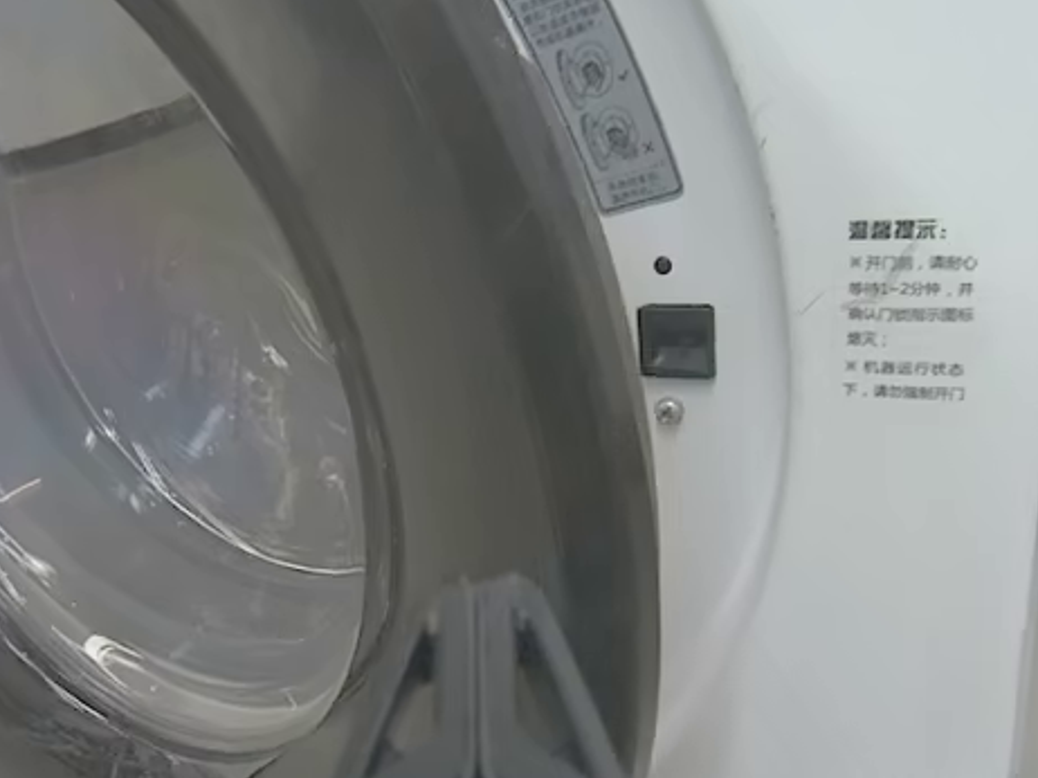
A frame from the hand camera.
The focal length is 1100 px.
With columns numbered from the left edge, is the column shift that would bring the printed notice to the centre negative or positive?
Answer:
negative
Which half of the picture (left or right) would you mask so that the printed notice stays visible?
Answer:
left
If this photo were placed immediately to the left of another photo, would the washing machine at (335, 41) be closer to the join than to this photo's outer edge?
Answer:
no
